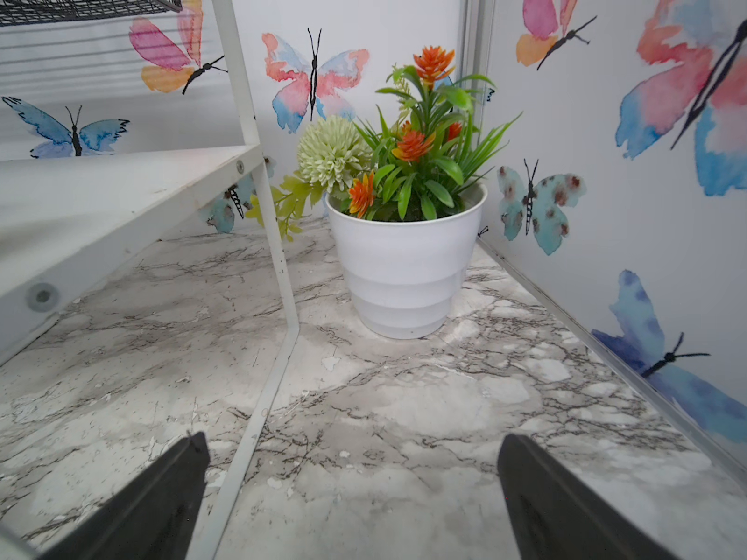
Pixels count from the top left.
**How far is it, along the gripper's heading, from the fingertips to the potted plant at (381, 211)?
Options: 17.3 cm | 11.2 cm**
17.3 cm

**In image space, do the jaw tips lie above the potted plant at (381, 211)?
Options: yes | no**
no

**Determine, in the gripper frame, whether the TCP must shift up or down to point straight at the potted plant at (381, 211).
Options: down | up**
up

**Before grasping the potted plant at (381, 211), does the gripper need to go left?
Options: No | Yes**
No

